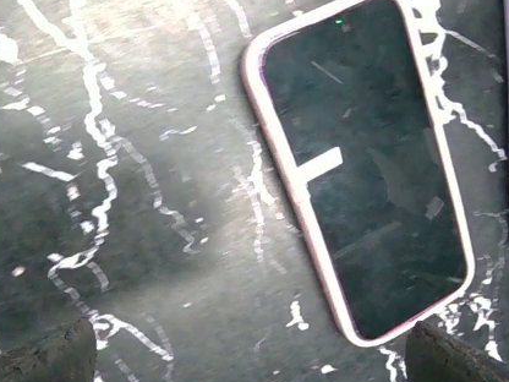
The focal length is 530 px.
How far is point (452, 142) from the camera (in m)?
0.257
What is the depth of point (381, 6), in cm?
21.5
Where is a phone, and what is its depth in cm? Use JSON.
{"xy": [333, 67], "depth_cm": 21.5}
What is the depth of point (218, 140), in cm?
21.9
